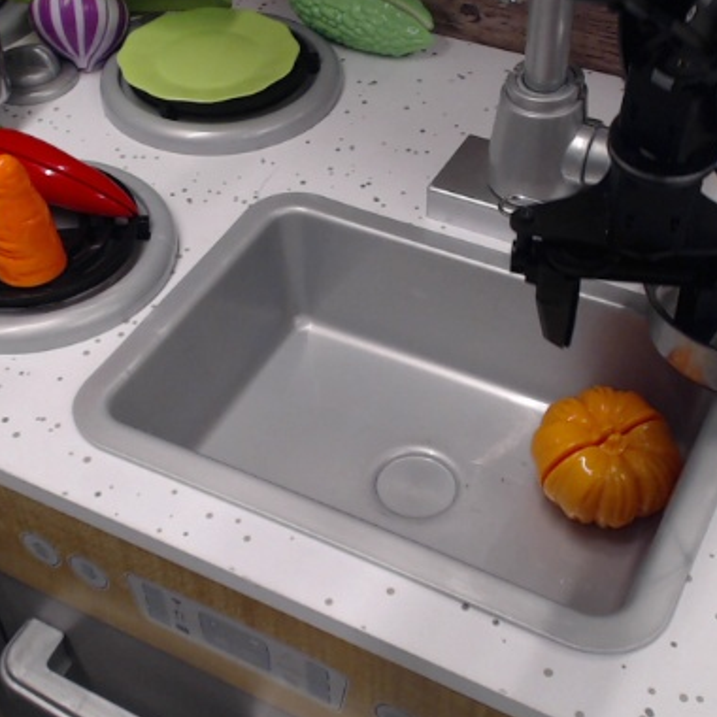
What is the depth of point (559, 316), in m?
0.473
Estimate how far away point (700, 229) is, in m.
0.441
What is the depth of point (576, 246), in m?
0.463
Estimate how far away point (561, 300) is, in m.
0.465
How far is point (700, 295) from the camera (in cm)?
45.1
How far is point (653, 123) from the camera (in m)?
0.393
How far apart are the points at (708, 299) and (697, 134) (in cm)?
8.5
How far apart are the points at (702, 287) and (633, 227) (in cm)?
4.2
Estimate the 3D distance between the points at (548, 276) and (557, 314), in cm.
2.4
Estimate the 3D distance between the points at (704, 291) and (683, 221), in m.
0.037
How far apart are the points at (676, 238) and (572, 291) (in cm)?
4.7
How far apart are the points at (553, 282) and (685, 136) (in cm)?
8.9
